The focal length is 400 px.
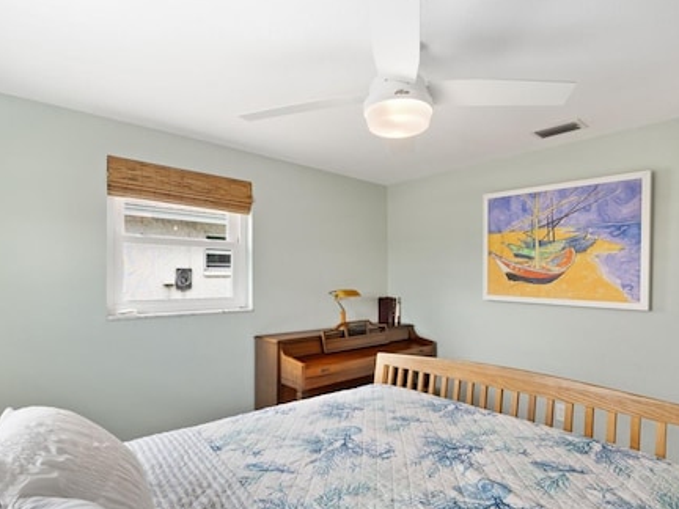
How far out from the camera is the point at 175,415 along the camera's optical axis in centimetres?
272

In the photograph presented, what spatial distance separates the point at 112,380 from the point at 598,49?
3073 millimetres

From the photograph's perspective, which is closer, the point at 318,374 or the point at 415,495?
the point at 415,495

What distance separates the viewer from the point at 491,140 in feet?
9.15

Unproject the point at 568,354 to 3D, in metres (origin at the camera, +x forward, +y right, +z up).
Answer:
(2.70, 1.64, -0.71)

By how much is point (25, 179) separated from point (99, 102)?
22.5 inches

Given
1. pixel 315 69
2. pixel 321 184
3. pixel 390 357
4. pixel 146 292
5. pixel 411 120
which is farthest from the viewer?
pixel 321 184

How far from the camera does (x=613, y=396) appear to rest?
1436 mm

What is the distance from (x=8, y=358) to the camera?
2.22 metres

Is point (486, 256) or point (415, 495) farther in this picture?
point (486, 256)

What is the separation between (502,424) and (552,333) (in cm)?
149

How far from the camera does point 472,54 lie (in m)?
1.72

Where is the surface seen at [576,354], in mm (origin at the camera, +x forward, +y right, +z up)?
(2662, 1670, -706)

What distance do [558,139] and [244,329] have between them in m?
2.65

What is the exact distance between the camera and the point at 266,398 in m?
3.00

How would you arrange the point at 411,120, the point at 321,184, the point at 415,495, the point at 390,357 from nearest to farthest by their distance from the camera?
the point at 415,495 < the point at 411,120 < the point at 390,357 < the point at 321,184

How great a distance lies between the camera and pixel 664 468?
1150mm

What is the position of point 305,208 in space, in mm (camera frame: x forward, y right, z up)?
(3500, -271, 387)

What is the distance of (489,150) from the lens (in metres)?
3.00

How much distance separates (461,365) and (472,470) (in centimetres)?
84

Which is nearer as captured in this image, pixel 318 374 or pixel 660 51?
pixel 660 51

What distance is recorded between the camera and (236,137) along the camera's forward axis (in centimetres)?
285

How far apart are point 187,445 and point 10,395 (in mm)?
1377
